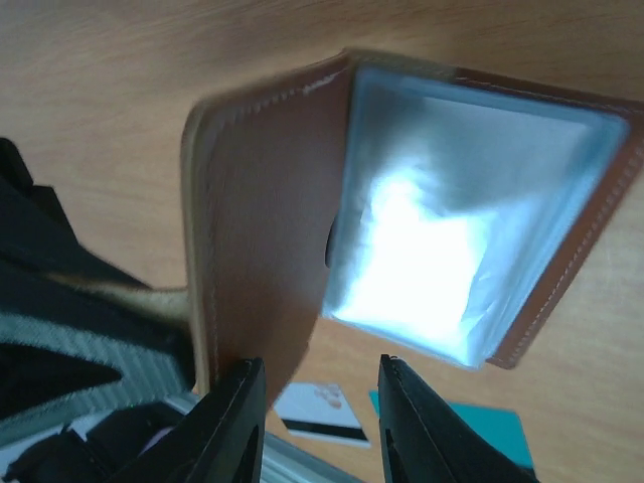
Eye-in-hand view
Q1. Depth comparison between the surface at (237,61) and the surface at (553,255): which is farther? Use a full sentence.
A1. When the surface at (237,61) and the surface at (553,255) are compared by camera distance, the farther is the surface at (237,61).

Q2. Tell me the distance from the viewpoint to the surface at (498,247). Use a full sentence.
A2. The camera sees the surface at (498,247) at a depth of 14.2 cm.

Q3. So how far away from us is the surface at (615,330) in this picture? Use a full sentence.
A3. Relative to the camera, the surface at (615,330) sits at a depth of 14.3 cm.

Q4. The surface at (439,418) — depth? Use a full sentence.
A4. In camera coordinates, the surface at (439,418) has a depth of 6.4 cm.

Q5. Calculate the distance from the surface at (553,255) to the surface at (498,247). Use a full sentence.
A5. The distance of the surface at (553,255) from the surface at (498,247) is about 2.0 cm.

